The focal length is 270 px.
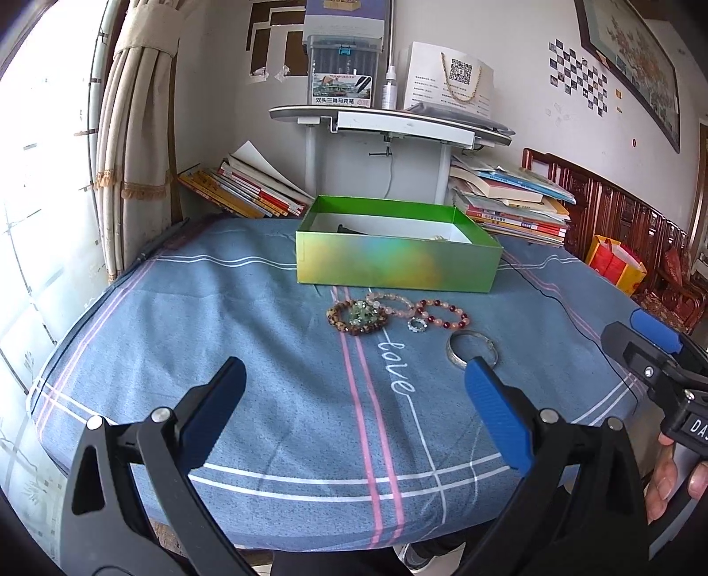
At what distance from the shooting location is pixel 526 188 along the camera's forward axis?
505 millimetres

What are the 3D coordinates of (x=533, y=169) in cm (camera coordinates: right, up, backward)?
(62.3, 38.6, -73.2)

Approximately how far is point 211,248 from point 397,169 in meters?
0.523

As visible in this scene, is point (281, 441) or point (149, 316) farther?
point (149, 316)

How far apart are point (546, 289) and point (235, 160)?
644 mm

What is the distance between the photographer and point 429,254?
0.332 m

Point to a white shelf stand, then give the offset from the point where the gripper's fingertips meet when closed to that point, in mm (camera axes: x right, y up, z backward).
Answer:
(390, 124), offset (60, 290, -261)

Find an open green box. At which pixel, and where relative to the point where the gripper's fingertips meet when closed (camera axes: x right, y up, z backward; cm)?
[398,262], offset (5.7, 5.9, -20.8)

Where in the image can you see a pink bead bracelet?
(392,301)

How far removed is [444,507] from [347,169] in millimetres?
726

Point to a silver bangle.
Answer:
(471, 350)

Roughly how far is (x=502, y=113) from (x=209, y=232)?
0.877 m

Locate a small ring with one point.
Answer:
[417, 326]

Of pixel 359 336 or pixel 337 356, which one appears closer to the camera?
pixel 337 356

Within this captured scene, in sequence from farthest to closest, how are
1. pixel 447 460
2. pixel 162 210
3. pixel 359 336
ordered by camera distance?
pixel 162 210
pixel 359 336
pixel 447 460

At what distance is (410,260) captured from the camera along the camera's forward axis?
0.337m

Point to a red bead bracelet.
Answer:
(443, 313)

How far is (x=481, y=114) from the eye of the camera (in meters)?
0.540

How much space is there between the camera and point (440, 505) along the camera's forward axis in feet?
0.417

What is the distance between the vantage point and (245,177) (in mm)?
516

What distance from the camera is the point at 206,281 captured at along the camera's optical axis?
0.342 meters

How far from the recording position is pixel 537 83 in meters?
0.574

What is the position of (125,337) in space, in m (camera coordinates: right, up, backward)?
(-0.262, -0.065, -0.227)
